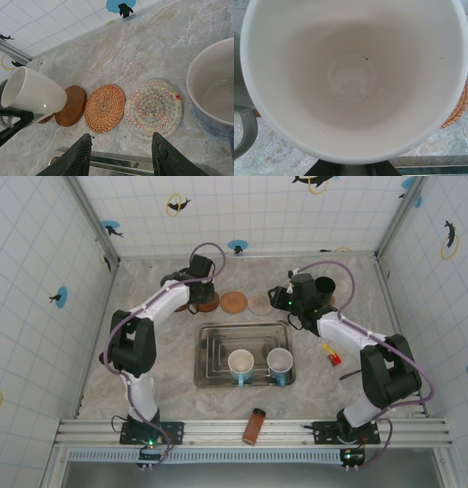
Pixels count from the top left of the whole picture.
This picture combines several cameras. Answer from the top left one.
my fingertips and the dark brown coaster at pixel (x=73, y=106): how far apart?
A) 150 mm
B) 79 mm
C) 285 mm
C
my fingertips and the cup at pixel (x=33, y=93): how far apart?
A) 70 mm
B) 226 mm
C) 103 mm
D) 153 mm
B
my fingertips and the orange woven coaster at pixel (x=105, y=108): how far apart?
A) 55 mm
B) 109 mm
C) 28 mm
D) 215 mm
D
my fingertips and the pale coaster at pixel (x=153, y=109): how far apart?
A) 274 mm
B) 777 mm
C) 462 mm
D) 163 mm
D
